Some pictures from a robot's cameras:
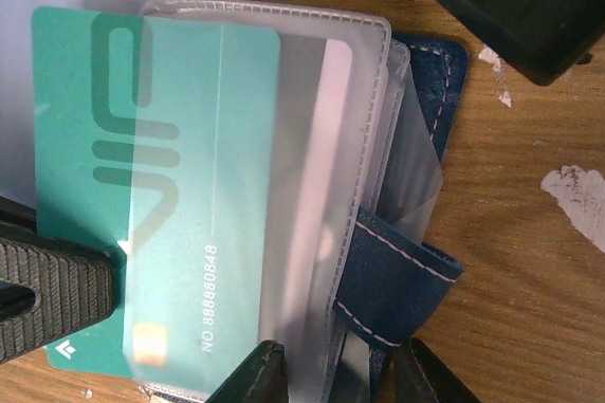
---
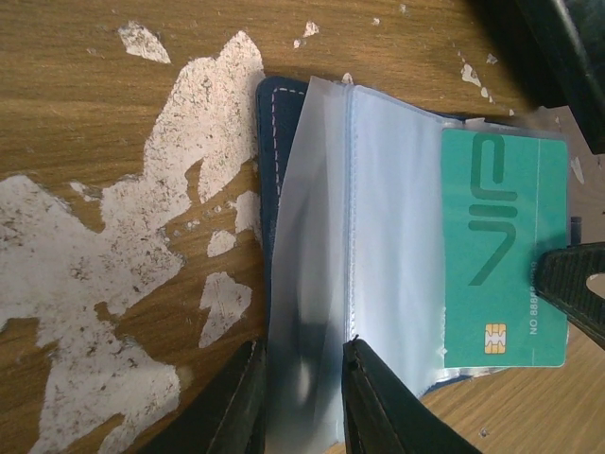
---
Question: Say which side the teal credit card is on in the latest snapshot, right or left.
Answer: right

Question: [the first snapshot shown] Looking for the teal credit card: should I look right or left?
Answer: left

